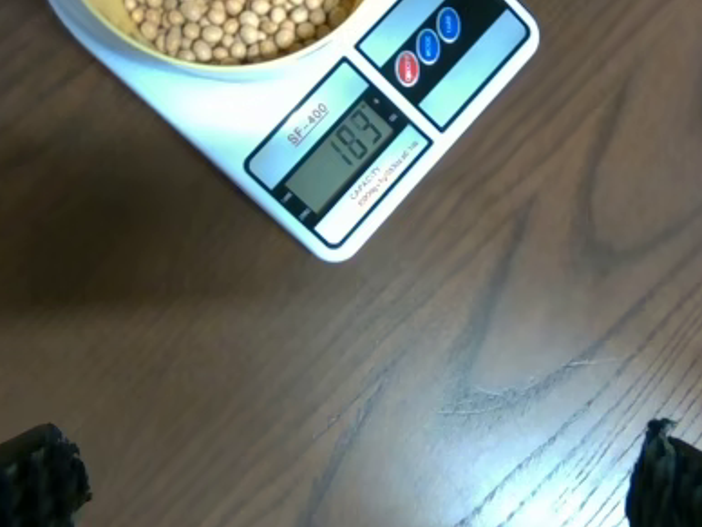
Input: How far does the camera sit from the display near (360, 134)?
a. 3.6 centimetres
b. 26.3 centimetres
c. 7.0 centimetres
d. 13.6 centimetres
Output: b
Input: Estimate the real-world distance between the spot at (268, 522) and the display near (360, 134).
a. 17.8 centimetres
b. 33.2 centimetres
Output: a
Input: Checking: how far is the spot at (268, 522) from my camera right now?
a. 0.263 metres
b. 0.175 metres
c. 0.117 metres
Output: a
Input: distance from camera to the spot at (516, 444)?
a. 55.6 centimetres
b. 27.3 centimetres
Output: b
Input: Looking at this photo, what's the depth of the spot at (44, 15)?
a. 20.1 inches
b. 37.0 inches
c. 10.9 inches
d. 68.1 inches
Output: c
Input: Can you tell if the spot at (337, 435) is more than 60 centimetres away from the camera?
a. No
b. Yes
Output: a
